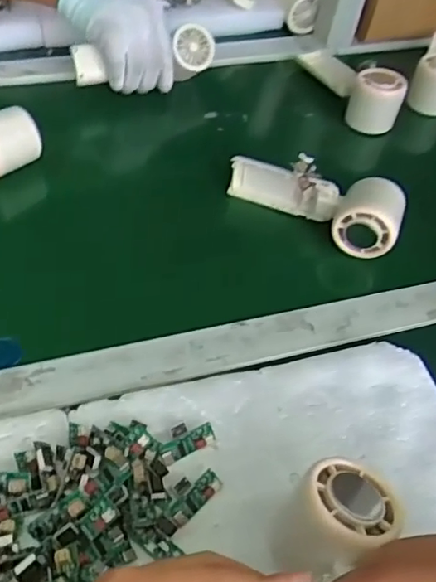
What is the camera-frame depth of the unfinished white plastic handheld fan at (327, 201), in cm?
55.3
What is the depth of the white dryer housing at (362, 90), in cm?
67.2
